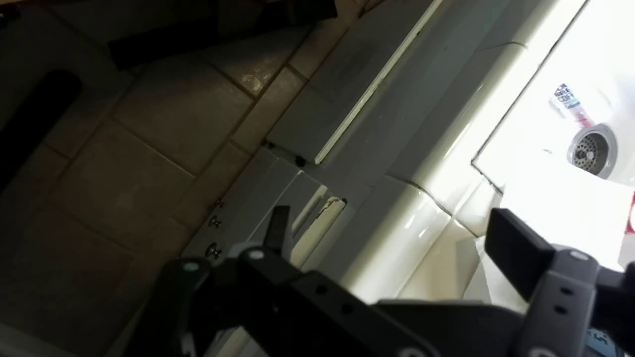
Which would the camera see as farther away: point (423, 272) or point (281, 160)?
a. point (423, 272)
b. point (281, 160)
b
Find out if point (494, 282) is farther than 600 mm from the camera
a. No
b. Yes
a
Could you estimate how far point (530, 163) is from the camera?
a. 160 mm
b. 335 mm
b
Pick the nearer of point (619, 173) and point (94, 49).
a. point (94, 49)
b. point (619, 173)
b
